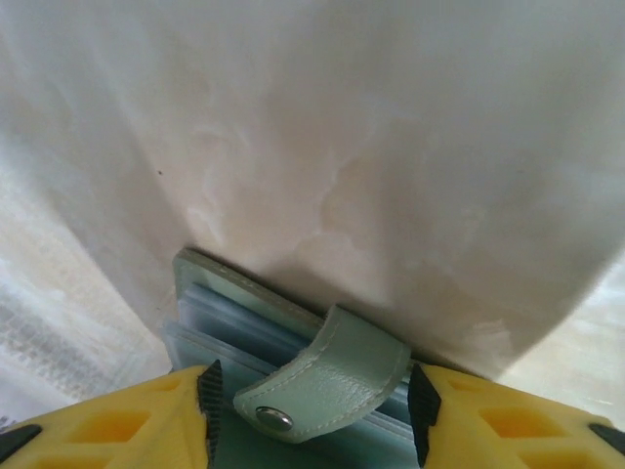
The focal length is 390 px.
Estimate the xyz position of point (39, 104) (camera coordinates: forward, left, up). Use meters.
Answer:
(0.077, 0.056, 0.027)

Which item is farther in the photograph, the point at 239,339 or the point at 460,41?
the point at 239,339

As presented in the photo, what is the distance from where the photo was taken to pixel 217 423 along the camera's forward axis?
9.1 centimetres

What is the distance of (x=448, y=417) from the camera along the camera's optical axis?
0.224 feet

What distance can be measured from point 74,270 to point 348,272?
10.9 cm

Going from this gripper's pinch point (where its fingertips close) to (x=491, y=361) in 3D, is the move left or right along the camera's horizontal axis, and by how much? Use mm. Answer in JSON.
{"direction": "right", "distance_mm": 41}

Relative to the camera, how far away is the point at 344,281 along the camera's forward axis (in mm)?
87

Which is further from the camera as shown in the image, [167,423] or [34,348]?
[34,348]

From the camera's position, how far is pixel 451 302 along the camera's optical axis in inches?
3.10

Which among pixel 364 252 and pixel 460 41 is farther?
pixel 364 252

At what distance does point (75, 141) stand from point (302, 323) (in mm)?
66

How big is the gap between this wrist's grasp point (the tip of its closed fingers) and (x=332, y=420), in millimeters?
12

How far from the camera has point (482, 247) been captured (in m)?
0.07

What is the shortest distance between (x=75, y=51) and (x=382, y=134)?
2.10 inches

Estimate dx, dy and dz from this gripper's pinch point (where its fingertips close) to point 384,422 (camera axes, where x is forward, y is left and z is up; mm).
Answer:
(17, -20, -18)

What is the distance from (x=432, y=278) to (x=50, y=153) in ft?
0.30

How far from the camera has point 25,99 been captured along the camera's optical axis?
7.8cm

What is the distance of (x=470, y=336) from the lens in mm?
85

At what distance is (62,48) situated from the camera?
0.212 feet

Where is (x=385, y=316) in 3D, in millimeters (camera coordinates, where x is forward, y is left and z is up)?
(91, -17, -18)

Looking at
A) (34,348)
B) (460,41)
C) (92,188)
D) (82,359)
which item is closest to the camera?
(460,41)

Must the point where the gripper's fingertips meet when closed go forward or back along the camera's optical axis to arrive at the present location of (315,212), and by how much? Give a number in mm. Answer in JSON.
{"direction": "back", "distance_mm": 20}

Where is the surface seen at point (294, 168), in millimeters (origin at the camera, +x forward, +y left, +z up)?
(67, 3, 12)

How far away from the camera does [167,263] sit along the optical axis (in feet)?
0.36

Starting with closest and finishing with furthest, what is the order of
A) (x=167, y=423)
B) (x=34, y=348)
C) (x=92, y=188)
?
(x=167, y=423) → (x=92, y=188) → (x=34, y=348)

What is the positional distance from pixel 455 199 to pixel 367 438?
3.58 inches

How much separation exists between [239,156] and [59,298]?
150 millimetres
